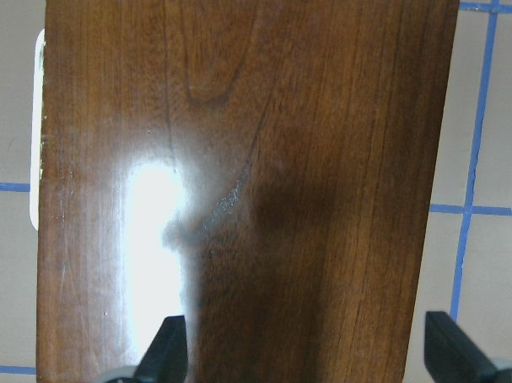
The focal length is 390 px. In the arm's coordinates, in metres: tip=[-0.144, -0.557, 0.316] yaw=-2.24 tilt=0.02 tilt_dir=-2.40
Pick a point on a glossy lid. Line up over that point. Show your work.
Glossy lid: at (254, 172)
Going straight down, the gripper lands at: (288, 251)
Offset right in the image ≈ -0.022 m
Offset up in the image ≈ 0.054 m
Image right, in the arm's axes = (cos(yaw), sin(yaw)) = (cos(-2.24), sin(-2.24)) = (-0.620, -0.784)
Image up, in the arm's axes = (-sin(yaw), cos(yaw)) = (0.784, -0.620)
Move = offset right · image right + offset up · image up = -0.022 · (-0.620, -0.784) + 0.054 · (0.784, -0.620) = (0.056, -0.016) m
Target = tip + move = (-0.144, -0.557) + (0.056, -0.016) = (-0.088, -0.573) m
Distance to move = √(0.056² + (-0.016)²) = 0.058 m
Lined up to begin with (within 0.02 m)? 0.058 ≥ 0.02, so no
